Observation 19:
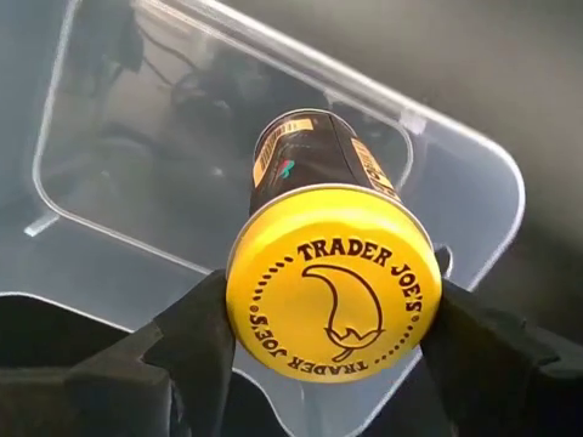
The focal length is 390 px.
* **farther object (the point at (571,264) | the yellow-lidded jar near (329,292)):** The point at (571,264)
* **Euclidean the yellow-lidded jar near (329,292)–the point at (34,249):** 166 millimetres
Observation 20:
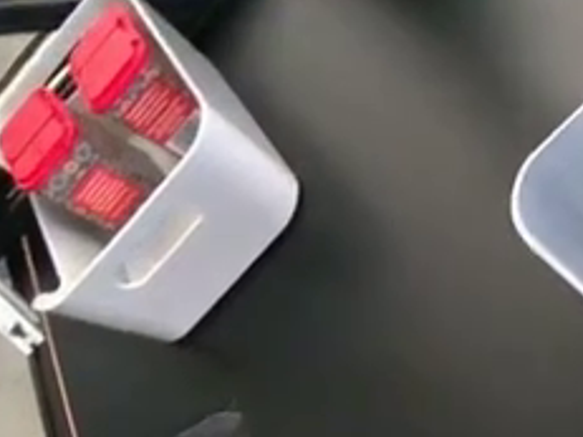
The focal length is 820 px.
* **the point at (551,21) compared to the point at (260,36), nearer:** The point at (551,21)
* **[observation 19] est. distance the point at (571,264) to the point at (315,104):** 175 millimetres
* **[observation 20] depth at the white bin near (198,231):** 410 millimetres
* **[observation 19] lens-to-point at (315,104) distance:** 190 millimetres
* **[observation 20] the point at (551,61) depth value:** 386 millimetres
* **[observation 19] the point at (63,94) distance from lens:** 188 millimetres
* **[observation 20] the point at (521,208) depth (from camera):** 264 millimetres
